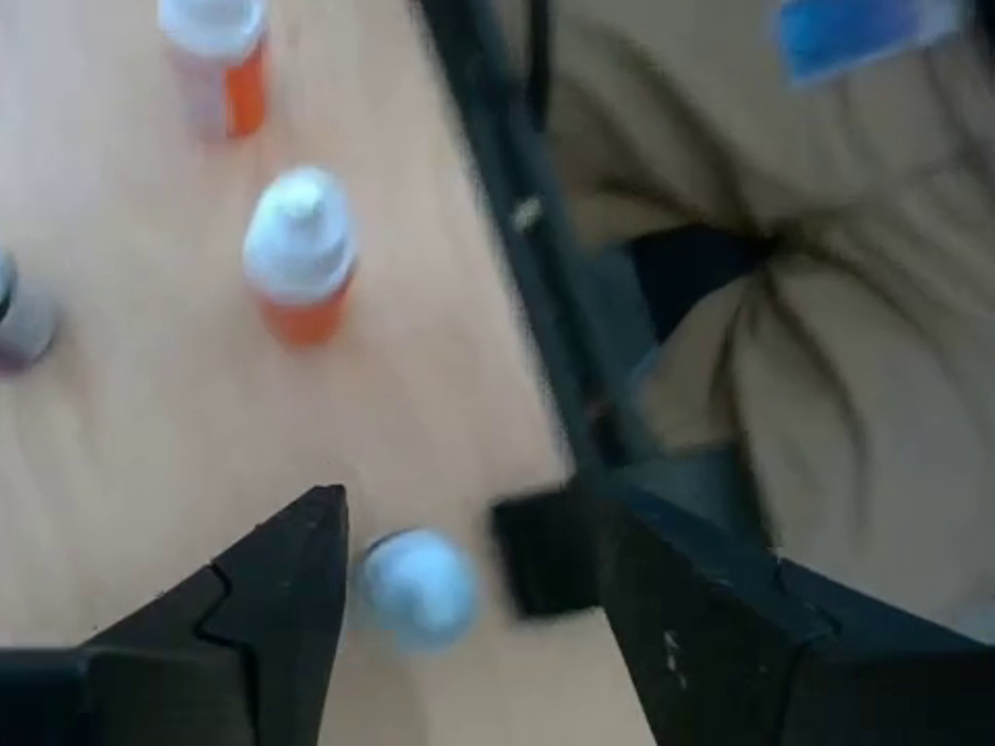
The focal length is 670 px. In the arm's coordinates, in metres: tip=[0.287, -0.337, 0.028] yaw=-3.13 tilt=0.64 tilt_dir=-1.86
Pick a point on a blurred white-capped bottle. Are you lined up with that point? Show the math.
Blurred white-capped bottle: at (417, 585)
Spot straight below the gripper: (422, 509)
Offset right in the picture ≈ -0.006 m
Offset up in the picture ≈ -0.014 m
Picture right, in the arm's axes = (cos(yaw), sin(yaw)) = (cos(-3.13), sin(-3.13)) = (-1.000, -0.012)
Picture up, in the arm's axes = (-sin(yaw), cos(yaw)) = (0.012, -1.000)
Move = offset right × picture right + offset up × picture up = -0.006 × (-1.000, -0.012) + (-0.014) × (0.012, -1.000) = (0.006, 0.014) m
Goal = tip + move = (0.287, -0.337) + (0.006, 0.014) = (0.293, -0.323) m
Distance to move = √(0.006² + 0.014²) = 0.015 m
Lined up (within 0.02 m)? 0.015 < 0.02, so yes
